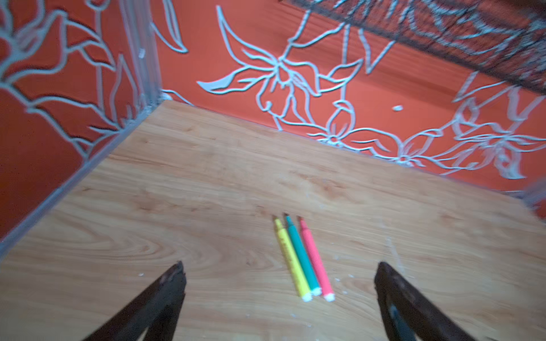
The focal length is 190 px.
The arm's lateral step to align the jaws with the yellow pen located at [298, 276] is 0.032 m right.
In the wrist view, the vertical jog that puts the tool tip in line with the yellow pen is 0.171 m down.
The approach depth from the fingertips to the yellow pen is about 0.117 m.
